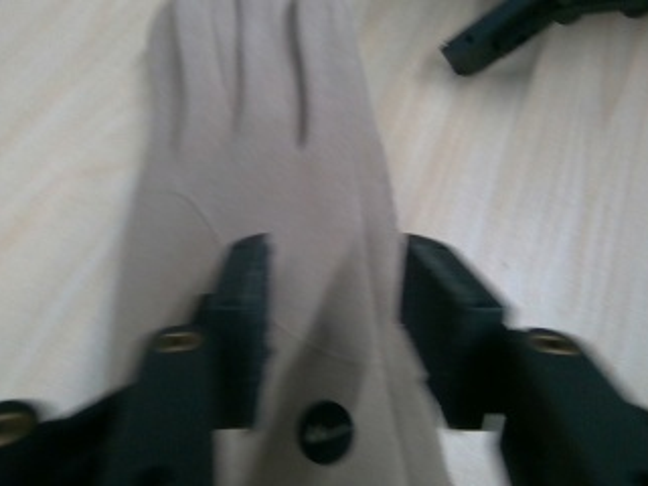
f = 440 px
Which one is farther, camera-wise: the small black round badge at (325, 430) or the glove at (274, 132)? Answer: the glove
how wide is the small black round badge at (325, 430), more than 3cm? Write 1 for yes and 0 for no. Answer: 0
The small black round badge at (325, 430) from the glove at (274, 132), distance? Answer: 11cm
